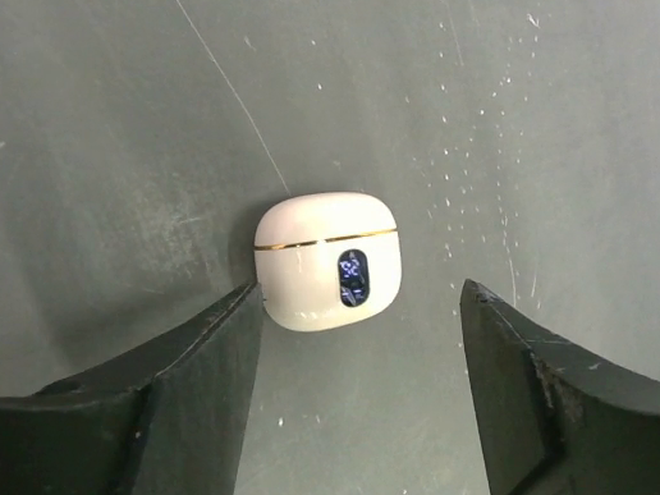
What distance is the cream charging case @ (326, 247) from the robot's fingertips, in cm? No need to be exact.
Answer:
2
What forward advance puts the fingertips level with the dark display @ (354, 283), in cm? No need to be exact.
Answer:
1
